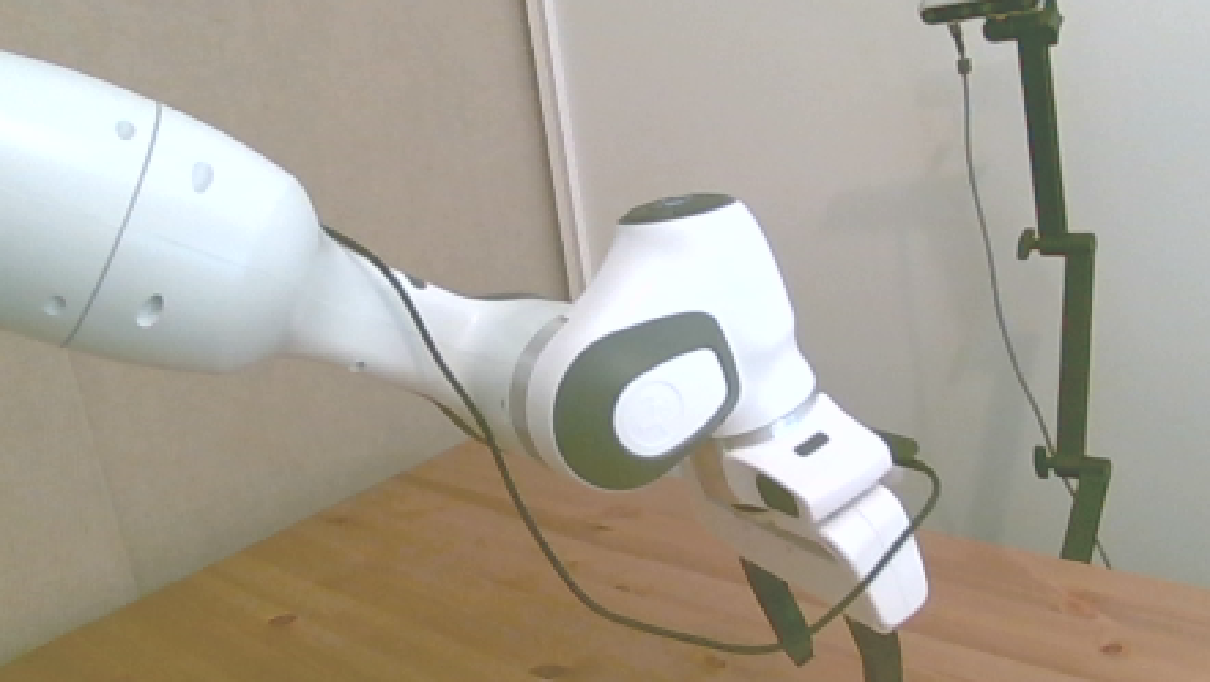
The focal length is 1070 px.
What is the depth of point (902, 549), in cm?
58.7
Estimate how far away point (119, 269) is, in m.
0.405
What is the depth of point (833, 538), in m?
0.579
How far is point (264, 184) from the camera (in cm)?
44.2
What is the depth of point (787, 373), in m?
0.608
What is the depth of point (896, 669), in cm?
65.9
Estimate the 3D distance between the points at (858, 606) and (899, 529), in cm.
5.4
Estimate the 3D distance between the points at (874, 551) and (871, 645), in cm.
9.1
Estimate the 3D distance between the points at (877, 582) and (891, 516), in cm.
3.6
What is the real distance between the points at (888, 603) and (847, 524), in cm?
5.0
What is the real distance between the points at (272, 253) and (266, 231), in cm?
0.9
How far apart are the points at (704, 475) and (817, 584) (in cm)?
9.4
